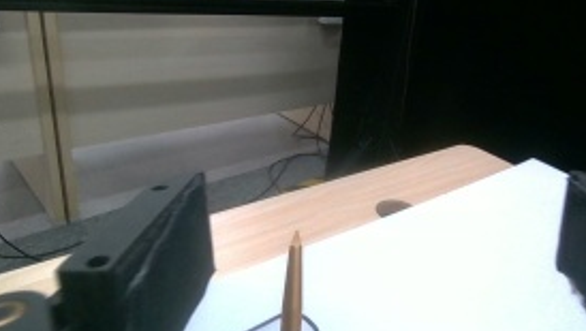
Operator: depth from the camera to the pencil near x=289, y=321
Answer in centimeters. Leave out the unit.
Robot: 16.9
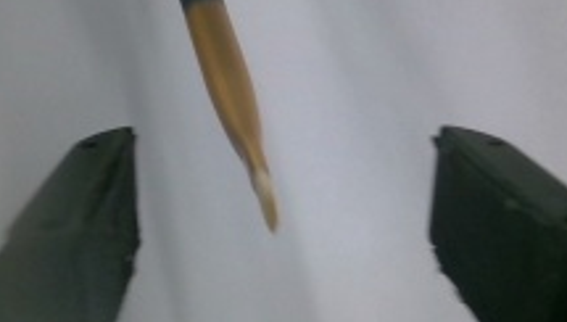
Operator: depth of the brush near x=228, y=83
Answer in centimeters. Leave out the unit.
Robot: 10.2
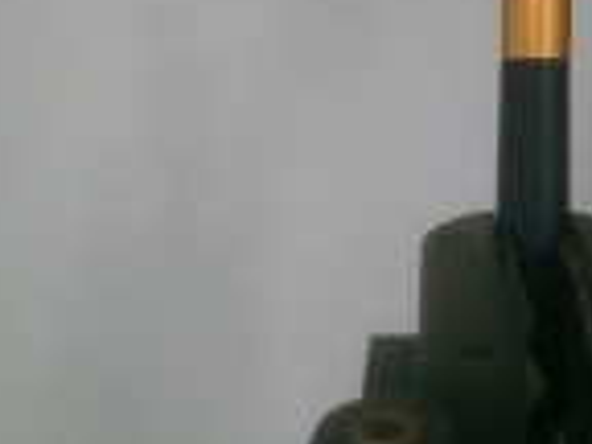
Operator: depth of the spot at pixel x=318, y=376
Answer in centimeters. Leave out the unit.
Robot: 20.0
